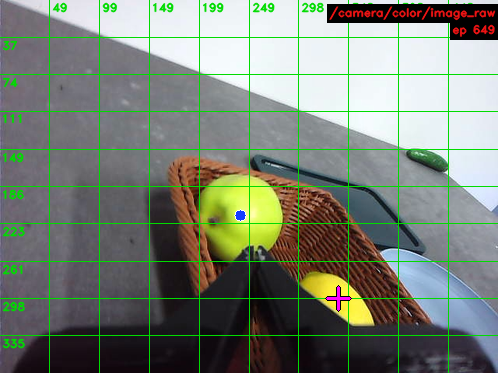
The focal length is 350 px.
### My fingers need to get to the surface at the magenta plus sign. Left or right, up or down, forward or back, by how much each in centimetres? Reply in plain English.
About 5.8 centimeters right, 8.7 centimeters down and 8.8 centimeters forward.

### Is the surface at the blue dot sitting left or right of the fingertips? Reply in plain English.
Left, no doubt.

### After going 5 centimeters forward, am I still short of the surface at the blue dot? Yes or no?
yes

